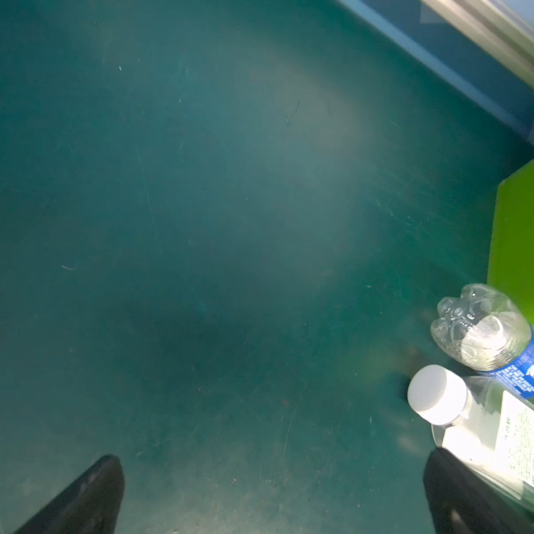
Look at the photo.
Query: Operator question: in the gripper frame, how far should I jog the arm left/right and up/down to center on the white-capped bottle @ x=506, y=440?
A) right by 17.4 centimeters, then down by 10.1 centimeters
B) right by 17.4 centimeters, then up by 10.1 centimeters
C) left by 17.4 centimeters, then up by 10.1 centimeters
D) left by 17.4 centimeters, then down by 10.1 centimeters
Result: A
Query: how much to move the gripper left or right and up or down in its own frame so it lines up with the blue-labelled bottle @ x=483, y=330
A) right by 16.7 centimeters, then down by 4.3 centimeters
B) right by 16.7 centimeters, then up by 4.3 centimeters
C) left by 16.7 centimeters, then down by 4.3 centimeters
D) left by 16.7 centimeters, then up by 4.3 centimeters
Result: A
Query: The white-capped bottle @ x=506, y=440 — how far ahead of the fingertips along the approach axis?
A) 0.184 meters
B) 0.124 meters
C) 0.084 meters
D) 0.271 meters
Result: C
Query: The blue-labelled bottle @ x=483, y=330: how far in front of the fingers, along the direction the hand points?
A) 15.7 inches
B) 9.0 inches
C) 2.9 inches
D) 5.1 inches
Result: D
